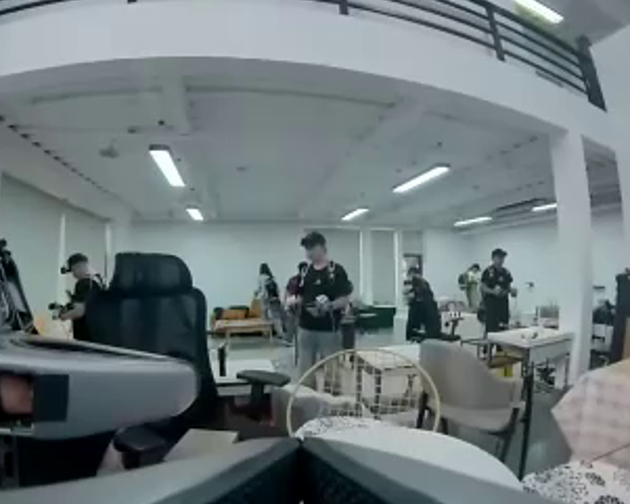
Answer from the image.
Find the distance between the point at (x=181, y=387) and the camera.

12.8 centimeters

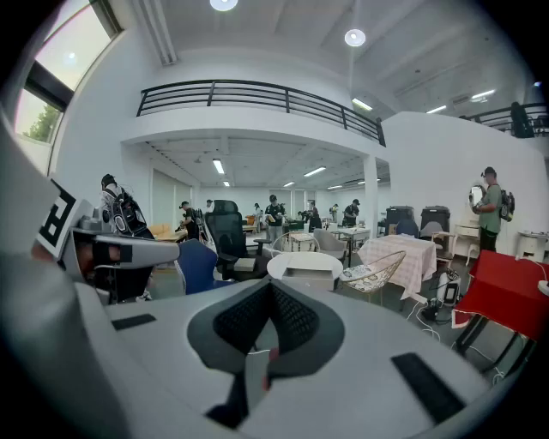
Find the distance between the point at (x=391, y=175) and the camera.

279.4 centimeters

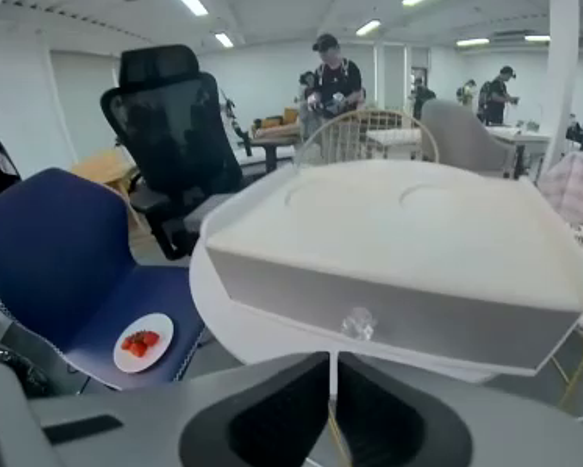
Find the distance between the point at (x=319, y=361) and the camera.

9.3 centimeters

